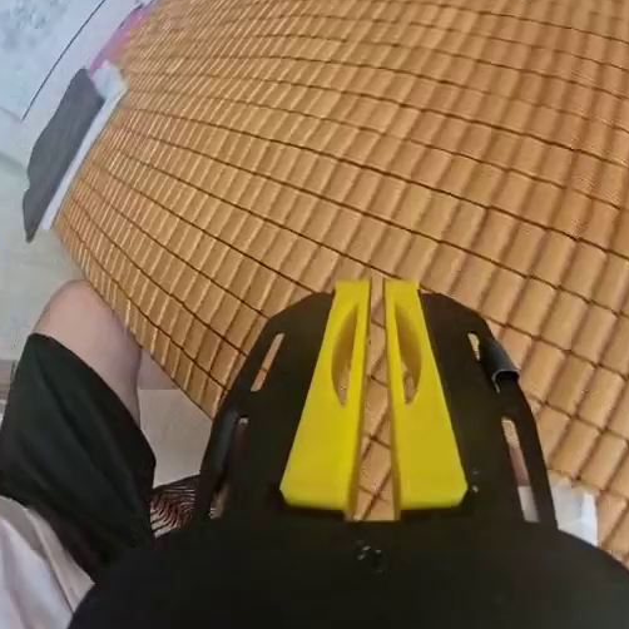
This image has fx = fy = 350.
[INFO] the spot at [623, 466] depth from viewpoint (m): 0.12
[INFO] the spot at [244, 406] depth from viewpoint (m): 0.08
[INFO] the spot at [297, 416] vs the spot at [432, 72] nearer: spot at [297, 416]
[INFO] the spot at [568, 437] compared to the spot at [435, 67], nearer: spot at [568, 437]
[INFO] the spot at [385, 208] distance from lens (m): 0.20
